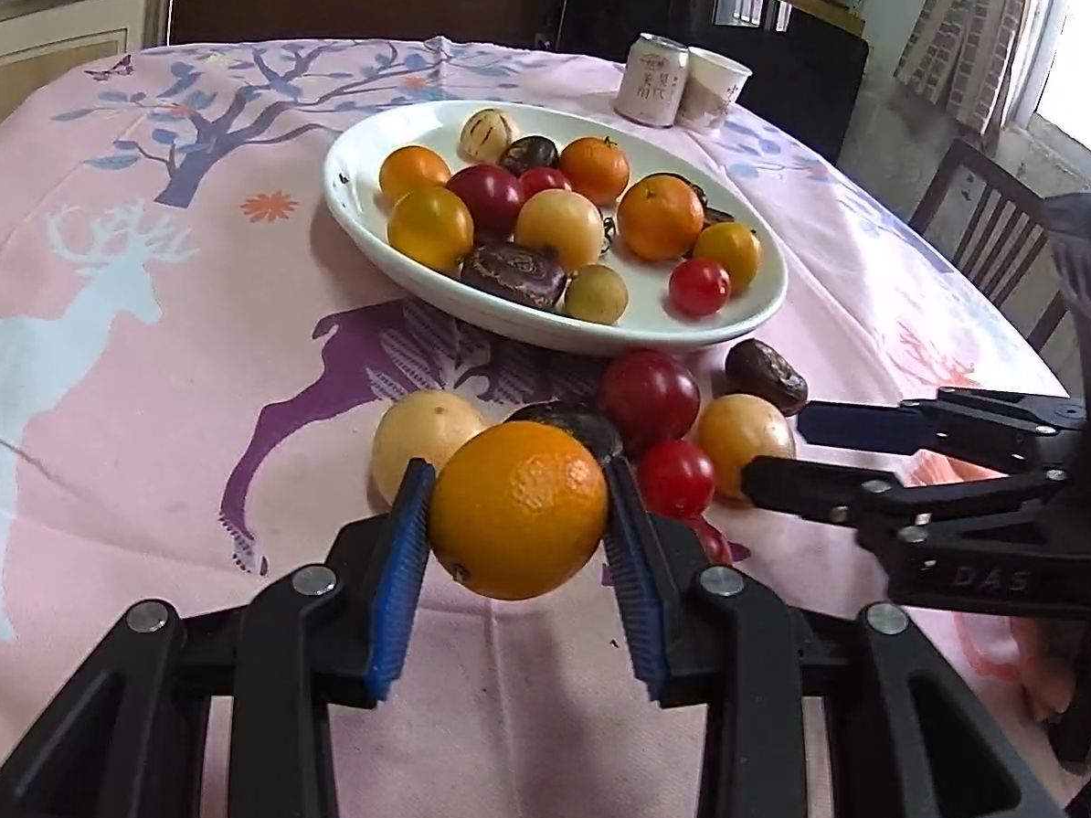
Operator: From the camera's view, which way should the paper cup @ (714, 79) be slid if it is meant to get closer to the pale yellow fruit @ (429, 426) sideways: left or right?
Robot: Left
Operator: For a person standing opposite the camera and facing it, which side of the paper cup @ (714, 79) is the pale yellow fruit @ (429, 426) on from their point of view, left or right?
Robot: Right
